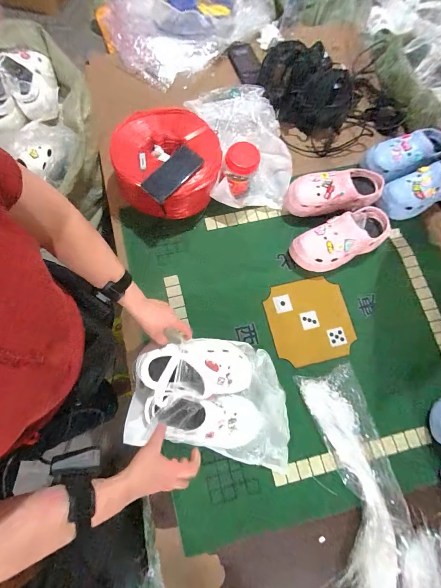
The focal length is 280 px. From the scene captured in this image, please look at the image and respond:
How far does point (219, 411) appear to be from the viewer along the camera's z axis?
1.962 ft

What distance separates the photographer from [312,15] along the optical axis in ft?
3.693

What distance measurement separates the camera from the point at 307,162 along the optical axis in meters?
0.962

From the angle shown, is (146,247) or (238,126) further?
(238,126)

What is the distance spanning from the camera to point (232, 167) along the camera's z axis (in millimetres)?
734

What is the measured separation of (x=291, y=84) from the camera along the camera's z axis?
3.125 ft

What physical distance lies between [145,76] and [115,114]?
0.181 m

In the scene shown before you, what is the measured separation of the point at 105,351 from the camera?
524 mm

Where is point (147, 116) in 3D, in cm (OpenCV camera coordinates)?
(-20.3, -47.3, 73.2)

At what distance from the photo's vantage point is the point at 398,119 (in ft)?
3.219

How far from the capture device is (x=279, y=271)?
81.8cm

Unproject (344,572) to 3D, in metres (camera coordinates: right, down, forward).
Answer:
(0.265, 0.622, 0.681)

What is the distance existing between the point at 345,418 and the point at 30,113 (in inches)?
44.90

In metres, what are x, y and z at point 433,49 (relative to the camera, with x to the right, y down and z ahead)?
(0.667, -0.783, 1.006)

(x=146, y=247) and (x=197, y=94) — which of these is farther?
(x=197, y=94)

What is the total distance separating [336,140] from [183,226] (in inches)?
22.90

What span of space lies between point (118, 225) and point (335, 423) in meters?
0.760

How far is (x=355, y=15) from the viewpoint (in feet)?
3.784

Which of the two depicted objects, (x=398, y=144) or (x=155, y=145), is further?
(x=398, y=144)

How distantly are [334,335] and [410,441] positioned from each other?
0.301m

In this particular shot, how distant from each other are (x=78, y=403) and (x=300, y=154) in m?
0.946
